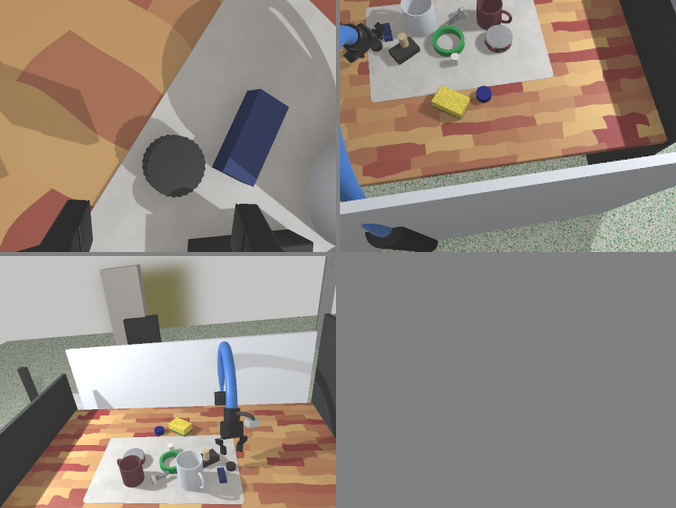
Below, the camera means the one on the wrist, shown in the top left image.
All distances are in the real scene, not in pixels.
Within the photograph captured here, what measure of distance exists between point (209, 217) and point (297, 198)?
0.235 feet

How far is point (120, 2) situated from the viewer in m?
0.179

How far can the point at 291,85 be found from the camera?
0.712ft

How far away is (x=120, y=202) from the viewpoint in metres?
0.181

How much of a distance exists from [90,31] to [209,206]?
131 millimetres

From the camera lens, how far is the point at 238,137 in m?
0.188

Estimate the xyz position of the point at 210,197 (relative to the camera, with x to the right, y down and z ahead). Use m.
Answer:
(0.028, 0.047, 0.200)

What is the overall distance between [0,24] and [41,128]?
0.058 meters

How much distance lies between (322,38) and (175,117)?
0.423ft

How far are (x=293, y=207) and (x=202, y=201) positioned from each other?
74 mm

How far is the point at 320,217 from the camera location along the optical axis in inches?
8.50

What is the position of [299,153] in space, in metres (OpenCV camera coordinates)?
(0.096, 0.020, 0.221)

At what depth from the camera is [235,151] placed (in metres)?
0.187

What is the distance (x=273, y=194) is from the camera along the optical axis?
0.707 ft

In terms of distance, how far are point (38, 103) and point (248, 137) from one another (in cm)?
12.6

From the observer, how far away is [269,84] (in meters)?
0.211

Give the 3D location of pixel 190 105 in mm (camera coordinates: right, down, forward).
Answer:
(14, -13, 193)

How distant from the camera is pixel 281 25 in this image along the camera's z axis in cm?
21.3
